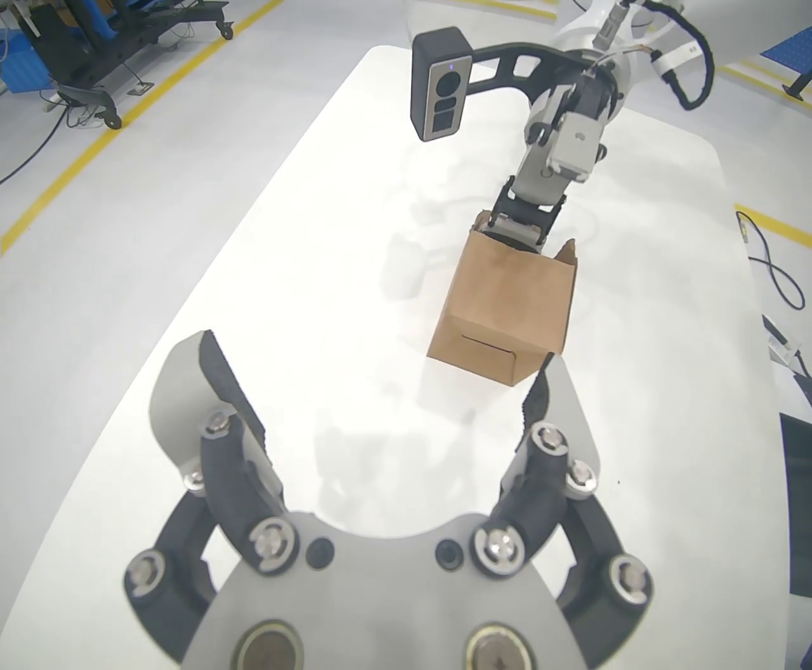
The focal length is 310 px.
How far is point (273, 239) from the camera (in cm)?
32.0
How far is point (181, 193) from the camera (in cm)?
118.4
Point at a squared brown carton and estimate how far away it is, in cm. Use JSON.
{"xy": [509, 301], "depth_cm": 20.4}
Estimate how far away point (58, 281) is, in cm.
101.7
